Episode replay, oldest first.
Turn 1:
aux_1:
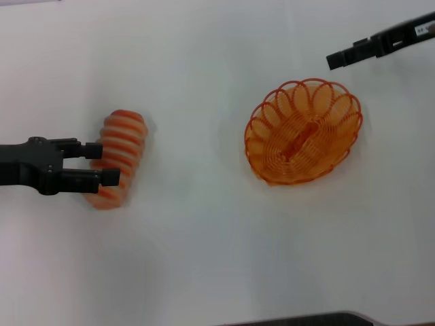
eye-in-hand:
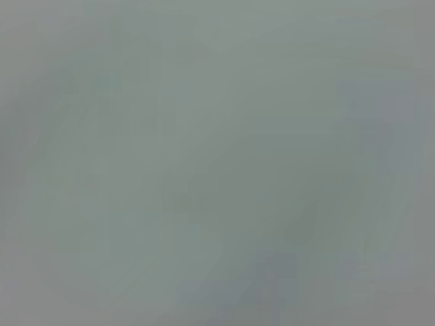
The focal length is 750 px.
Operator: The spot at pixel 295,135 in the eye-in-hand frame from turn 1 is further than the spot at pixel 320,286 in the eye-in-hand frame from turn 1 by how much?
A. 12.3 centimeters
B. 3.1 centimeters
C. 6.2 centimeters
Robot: C.
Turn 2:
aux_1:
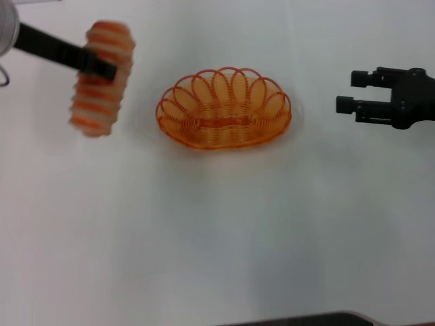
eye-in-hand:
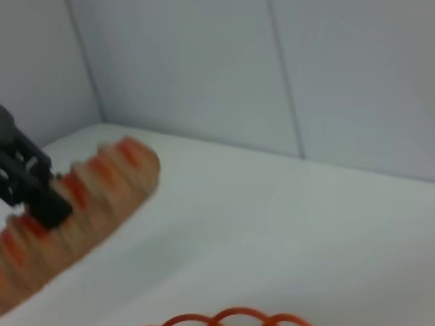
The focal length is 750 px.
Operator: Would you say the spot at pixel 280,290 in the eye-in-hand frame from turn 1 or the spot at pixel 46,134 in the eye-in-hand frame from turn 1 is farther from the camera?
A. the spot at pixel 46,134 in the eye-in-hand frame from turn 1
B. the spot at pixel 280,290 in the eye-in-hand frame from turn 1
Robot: A.
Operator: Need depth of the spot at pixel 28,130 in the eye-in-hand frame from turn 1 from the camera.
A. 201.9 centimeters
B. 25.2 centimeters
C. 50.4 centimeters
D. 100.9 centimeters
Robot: C.
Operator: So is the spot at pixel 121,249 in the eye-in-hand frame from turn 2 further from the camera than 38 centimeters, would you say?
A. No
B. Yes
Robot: B.
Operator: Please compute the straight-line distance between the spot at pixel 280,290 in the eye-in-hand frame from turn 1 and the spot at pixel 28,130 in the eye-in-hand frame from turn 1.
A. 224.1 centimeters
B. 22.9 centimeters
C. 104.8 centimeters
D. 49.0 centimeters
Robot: B.
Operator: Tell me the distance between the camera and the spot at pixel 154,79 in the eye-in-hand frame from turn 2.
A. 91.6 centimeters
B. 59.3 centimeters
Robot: A.
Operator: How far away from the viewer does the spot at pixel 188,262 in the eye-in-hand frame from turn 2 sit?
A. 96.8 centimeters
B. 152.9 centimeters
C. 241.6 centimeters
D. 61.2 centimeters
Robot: D.
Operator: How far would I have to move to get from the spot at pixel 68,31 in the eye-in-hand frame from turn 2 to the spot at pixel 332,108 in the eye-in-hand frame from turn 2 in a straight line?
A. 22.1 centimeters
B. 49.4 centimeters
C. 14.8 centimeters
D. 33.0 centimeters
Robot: B.
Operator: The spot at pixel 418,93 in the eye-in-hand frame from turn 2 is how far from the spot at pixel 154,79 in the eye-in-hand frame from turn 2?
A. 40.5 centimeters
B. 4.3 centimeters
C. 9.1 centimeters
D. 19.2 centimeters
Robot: A.
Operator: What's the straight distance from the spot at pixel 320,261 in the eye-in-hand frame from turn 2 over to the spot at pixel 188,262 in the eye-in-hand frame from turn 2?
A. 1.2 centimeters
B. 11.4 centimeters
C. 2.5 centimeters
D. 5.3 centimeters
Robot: B.
